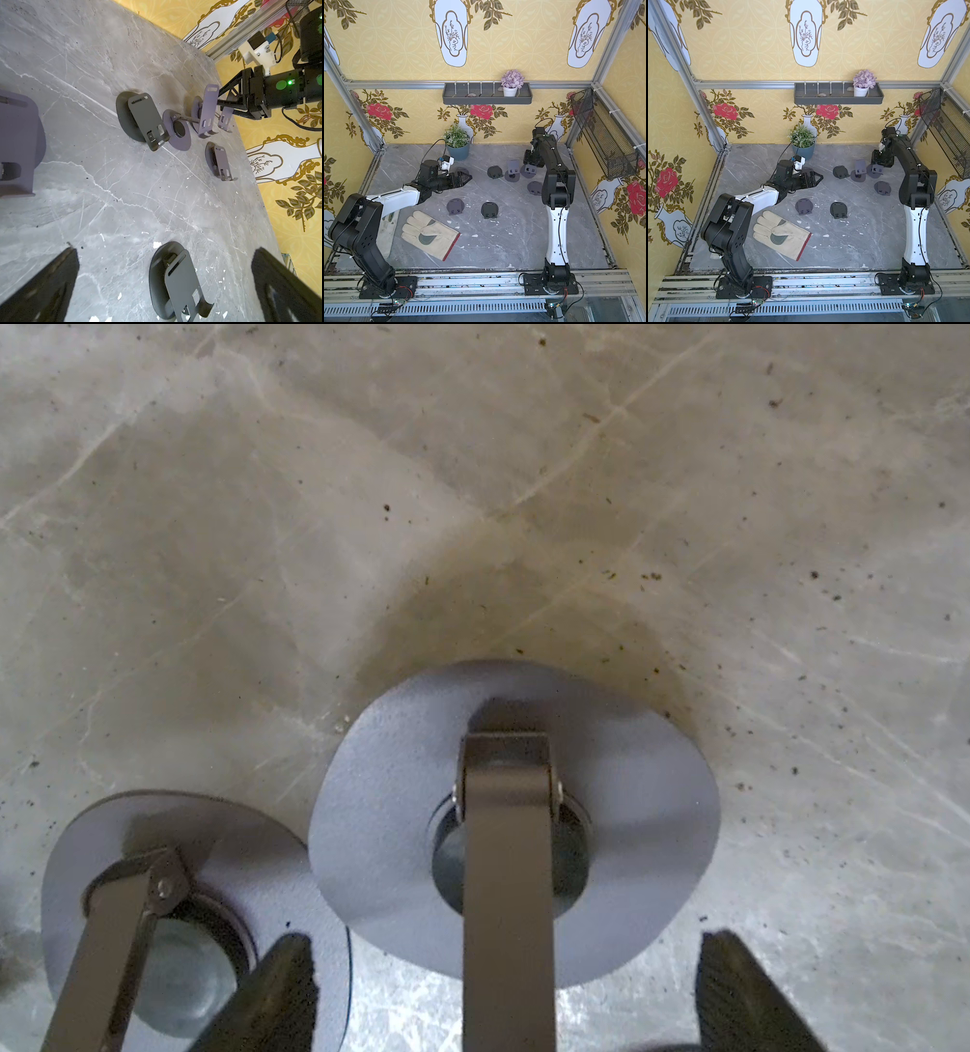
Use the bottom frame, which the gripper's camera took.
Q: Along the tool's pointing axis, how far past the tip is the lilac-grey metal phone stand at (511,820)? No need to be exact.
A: 2 centimeters
